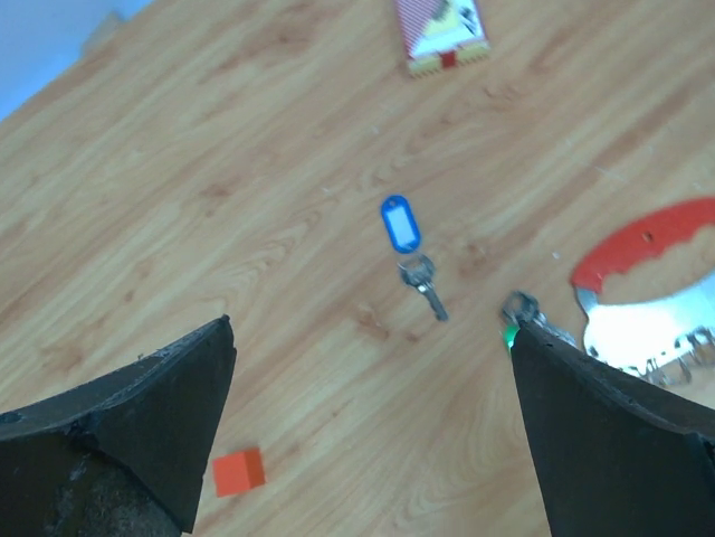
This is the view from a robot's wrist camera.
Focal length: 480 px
(1) Is the distance from the camera to pixel <286, 60> greater than the distance to pixel <543, 453>?
[a] Yes
[b] No
Solution: a
(2) How far do you reckon pixel <135, 443> is from pixel <388, 248>?
[a] 66 millimeters
[b] 290 millimeters
[c] 138 millimeters
Solution: b
(3) What is the distance between pixel <495, 97> and pixel <543, 453>, measured point to point?
[a] 178 millimeters
[b] 597 millimeters
[c] 326 millimeters
Solution: c
(4) Checking: how far is pixel <559, 510> from pixel <223, 145>?
[a] 221 millimeters
[b] 401 millimeters
Solution: b
(5) how much farther is pixel <223, 145> compared to pixel <135, 443>
[a] 160 millimeters
[b] 74 millimeters
[c] 746 millimeters
[d] 346 millimeters
Solution: d
(6) is pixel <495, 97> behind pixel <559, 510> depth-wise
[a] Yes
[b] No
Solution: a
